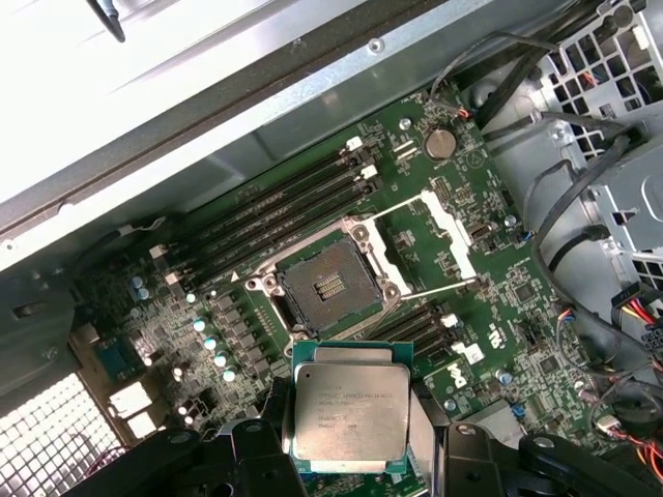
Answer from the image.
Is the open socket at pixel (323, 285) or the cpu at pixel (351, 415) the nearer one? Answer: the cpu
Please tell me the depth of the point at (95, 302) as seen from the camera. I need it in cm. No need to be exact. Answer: 29 cm
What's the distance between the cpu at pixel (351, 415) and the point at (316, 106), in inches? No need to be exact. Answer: 5 in
